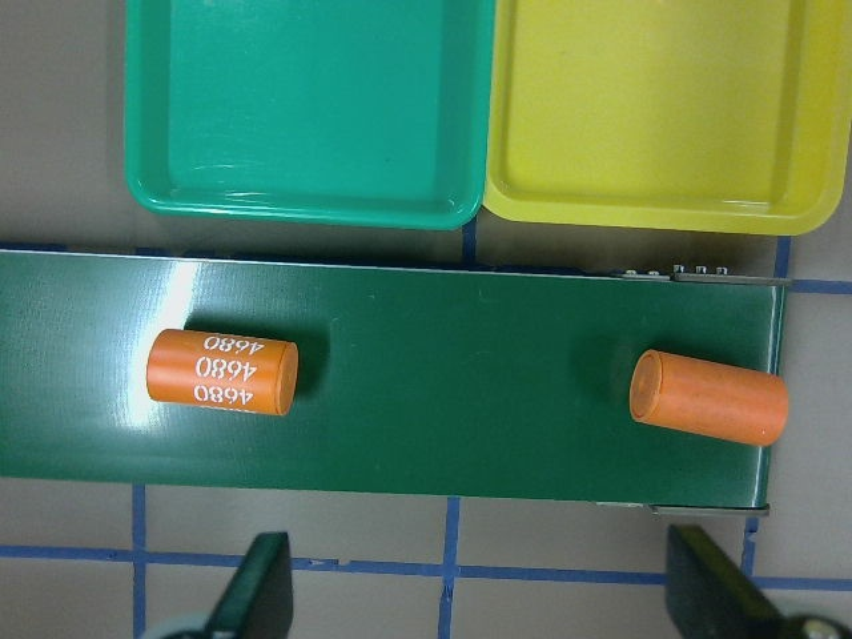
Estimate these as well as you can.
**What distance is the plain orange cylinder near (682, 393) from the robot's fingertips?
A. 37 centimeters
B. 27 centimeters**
B.

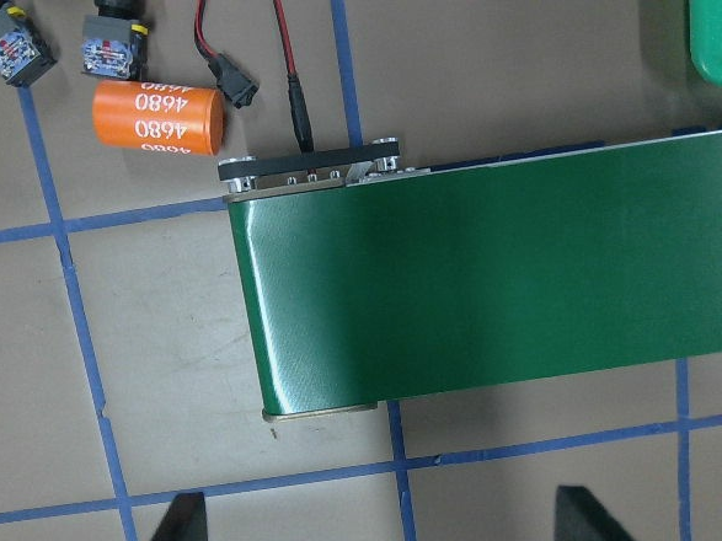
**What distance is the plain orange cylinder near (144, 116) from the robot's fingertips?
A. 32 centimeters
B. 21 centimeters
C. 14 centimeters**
A.

